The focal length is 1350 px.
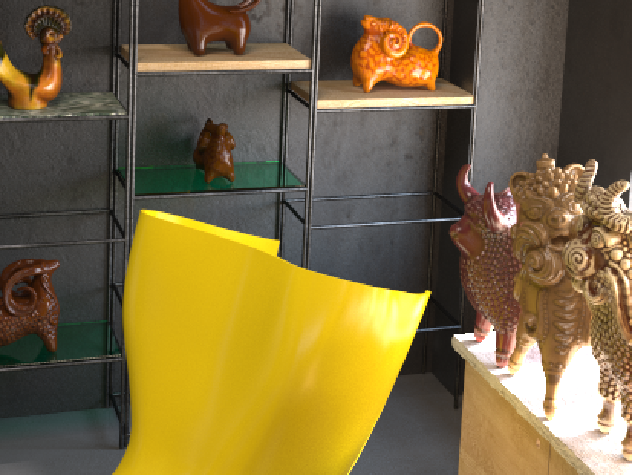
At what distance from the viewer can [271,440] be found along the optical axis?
8.94 feet

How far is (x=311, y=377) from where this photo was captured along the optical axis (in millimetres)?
2671

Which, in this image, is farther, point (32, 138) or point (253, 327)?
point (32, 138)

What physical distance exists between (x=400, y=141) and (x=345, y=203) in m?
0.25

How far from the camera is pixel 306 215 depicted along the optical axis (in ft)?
12.6

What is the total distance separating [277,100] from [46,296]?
85cm

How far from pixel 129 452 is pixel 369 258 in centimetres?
146

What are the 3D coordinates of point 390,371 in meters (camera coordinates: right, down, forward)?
(0.16, 0.27, 2.84)

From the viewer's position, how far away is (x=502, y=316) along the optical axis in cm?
311

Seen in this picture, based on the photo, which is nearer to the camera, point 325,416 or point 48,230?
point 325,416

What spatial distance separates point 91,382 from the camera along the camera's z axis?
161 inches

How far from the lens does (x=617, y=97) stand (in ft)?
12.3

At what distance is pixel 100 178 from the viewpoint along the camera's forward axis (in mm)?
3906

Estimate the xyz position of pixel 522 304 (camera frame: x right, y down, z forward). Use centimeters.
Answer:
(44, 14, 294)

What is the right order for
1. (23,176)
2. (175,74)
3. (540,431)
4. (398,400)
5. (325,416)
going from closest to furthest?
(325,416)
(540,431)
(175,74)
(23,176)
(398,400)

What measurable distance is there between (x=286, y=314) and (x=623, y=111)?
1474 millimetres

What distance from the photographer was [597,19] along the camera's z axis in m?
3.81

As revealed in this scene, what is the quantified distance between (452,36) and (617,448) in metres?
1.67

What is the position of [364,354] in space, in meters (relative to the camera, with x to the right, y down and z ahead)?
(0.10, 0.23, 2.71)

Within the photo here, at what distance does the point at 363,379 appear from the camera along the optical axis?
274 centimetres

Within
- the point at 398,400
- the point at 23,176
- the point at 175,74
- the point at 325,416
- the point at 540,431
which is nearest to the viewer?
the point at 325,416

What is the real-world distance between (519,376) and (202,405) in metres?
0.73

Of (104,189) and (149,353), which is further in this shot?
(104,189)
